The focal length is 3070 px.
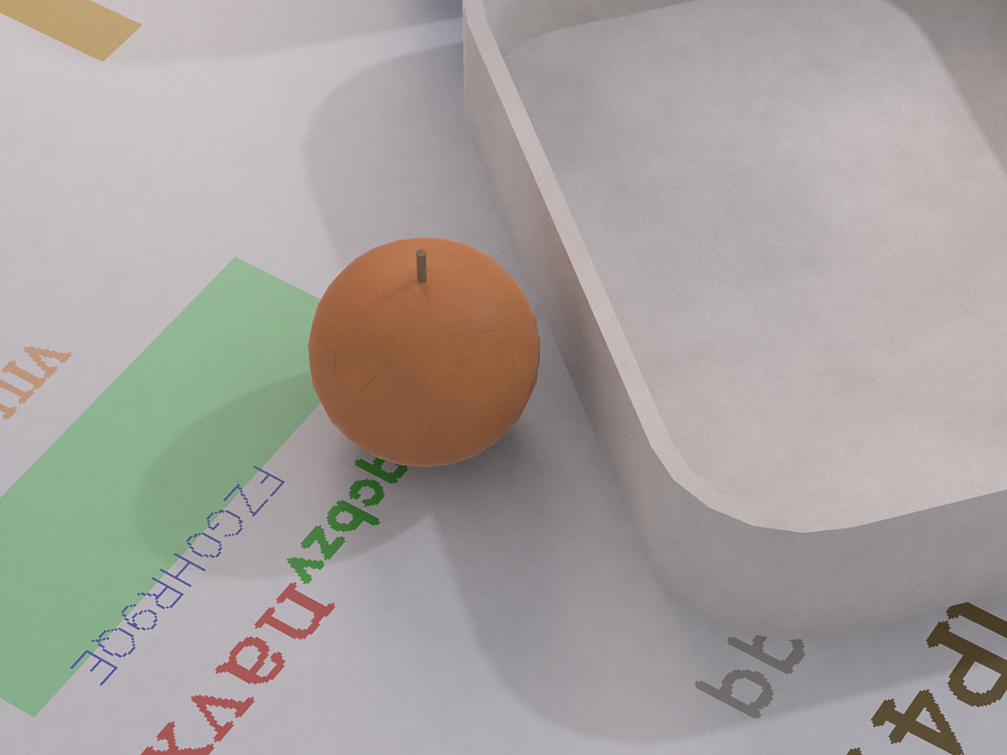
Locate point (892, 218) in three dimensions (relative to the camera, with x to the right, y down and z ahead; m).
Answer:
(0.112, -0.046, 0.882)

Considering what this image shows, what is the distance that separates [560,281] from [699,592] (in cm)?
9.9

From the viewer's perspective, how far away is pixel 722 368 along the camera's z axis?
33.27 inches

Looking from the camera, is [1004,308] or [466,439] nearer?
[466,439]

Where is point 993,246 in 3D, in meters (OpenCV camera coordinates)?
(0.140, -0.037, 0.875)

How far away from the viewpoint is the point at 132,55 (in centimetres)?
93.1

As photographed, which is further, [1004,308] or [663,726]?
[1004,308]

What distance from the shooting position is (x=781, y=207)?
34.84 inches

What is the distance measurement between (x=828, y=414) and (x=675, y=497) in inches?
3.19

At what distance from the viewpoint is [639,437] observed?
783 mm

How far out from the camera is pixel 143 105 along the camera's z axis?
0.917 metres

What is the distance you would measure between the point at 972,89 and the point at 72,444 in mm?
290

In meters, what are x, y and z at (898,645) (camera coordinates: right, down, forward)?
(0.101, 0.069, 0.788)

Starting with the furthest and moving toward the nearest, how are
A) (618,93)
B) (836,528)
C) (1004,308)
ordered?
(618,93) → (1004,308) → (836,528)

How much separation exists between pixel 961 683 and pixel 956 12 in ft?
0.815

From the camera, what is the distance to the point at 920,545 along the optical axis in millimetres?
771

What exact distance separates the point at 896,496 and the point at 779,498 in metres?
0.031

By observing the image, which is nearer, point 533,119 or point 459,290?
point 459,290

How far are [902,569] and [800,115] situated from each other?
18.4 cm

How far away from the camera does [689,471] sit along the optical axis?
0.767 m

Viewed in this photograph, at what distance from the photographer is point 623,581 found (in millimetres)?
801

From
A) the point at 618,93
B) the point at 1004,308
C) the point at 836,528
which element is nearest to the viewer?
the point at 836,528

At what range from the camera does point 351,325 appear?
2.599 feet
